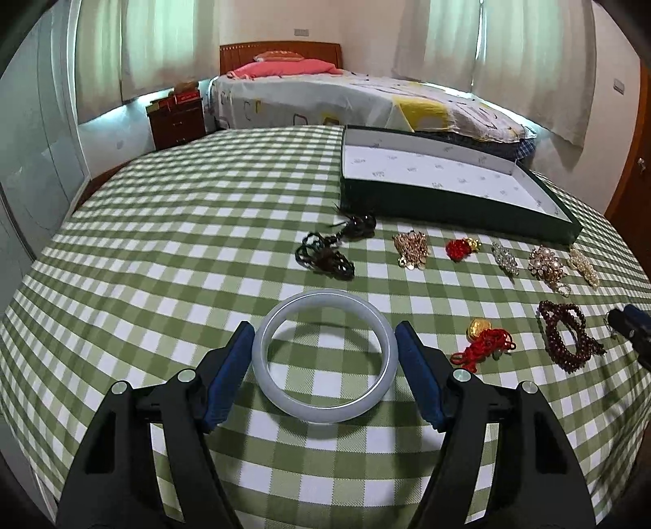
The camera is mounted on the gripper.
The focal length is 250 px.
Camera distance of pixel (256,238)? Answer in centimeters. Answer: approx. 20 centimeters
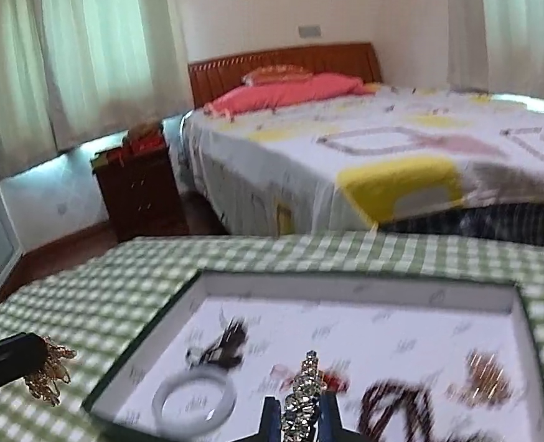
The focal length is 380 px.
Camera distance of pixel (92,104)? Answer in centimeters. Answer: approx. 219 centimeters
